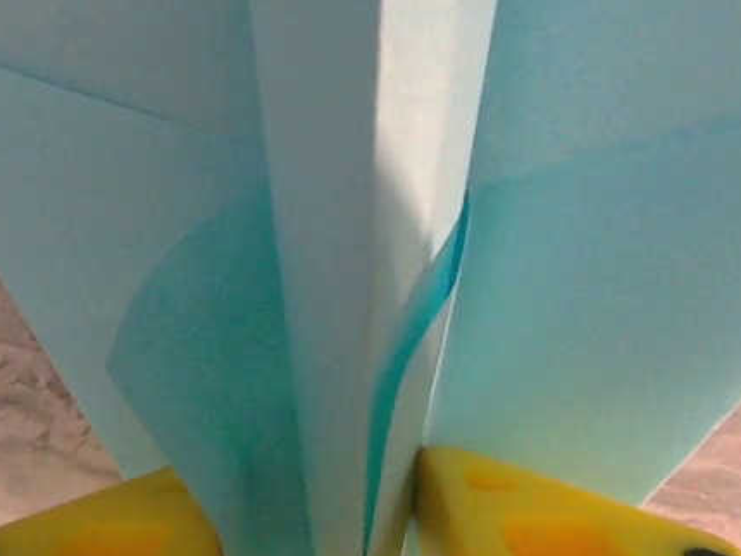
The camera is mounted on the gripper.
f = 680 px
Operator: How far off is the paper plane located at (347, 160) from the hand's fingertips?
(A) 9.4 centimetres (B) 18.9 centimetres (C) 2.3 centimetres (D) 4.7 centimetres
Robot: D
